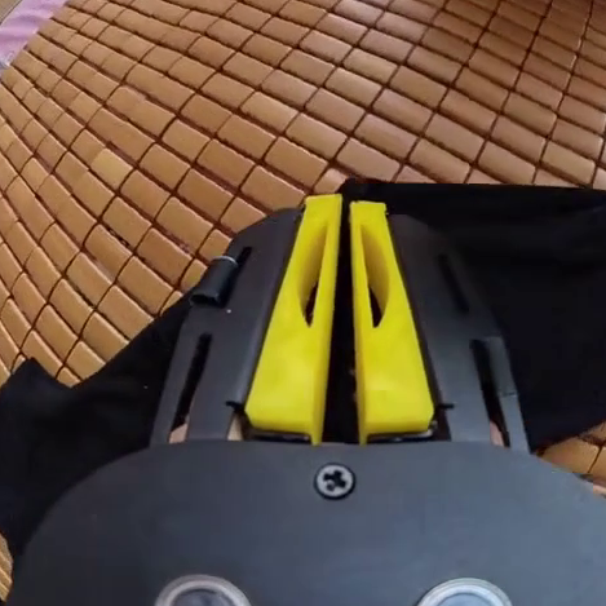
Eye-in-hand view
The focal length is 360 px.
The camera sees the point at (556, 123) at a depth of 19.6 centimeters.
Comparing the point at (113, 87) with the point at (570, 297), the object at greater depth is the point at (113, 87).
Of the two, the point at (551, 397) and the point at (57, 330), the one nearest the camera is the point at (551, 397).
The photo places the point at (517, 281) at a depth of 19.9 centimeters.
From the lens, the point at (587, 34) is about 18.9 centimeters away.
